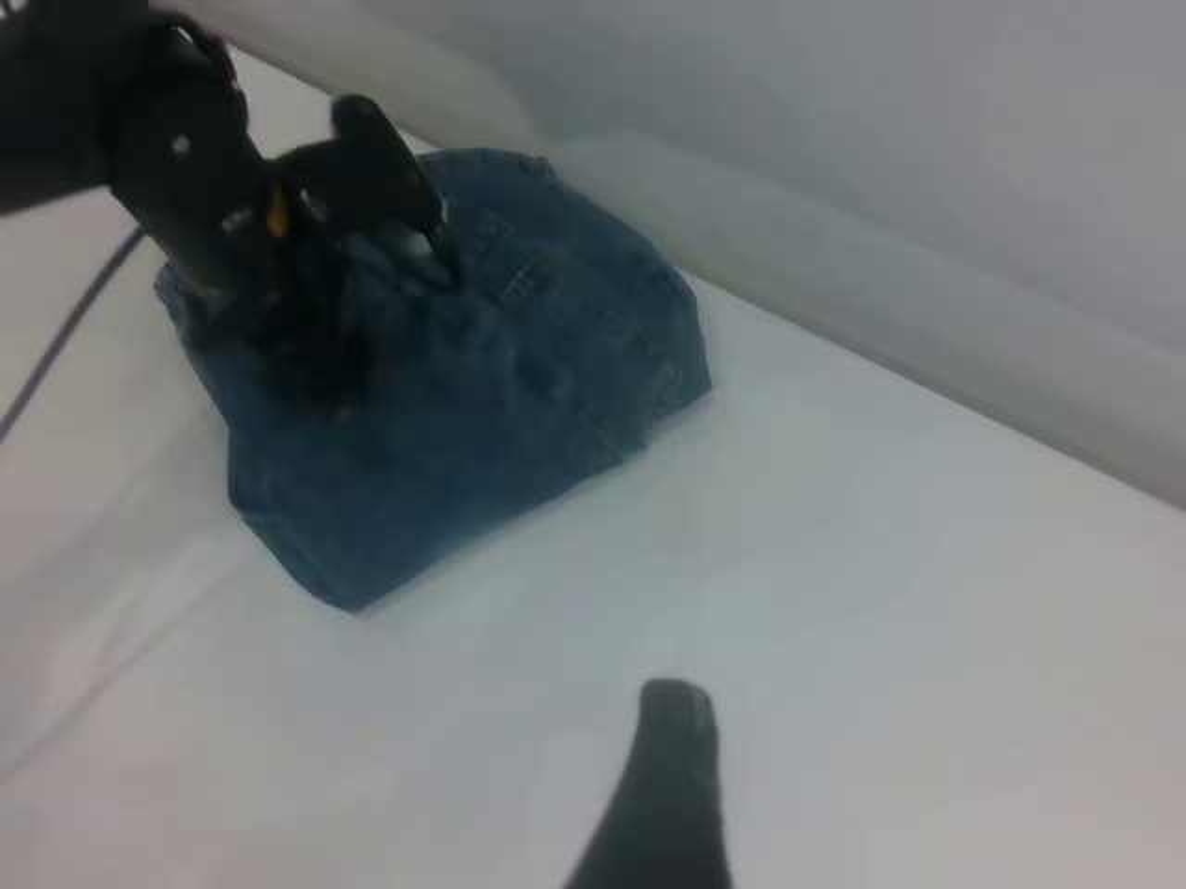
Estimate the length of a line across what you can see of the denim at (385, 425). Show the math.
Actual span ≈ 29.7 cm
Opposite edges: (256, 534), (624, 226)
Span in pixels = sqrt((624 - 256)^2 + (534 - 226)^2) = 480 px
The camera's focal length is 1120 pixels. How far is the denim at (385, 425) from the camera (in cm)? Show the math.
Distance = focal length * actual span / span in pixels = 1120 * 29.7 / 480 = 69.3 cm
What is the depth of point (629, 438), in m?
0.67
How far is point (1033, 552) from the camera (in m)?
0.65
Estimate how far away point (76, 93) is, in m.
0.43
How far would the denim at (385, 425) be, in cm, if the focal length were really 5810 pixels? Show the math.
Distance = focal length * actual span / span in pixels = 5810 * 29.7 / 480 = 359.5 cm
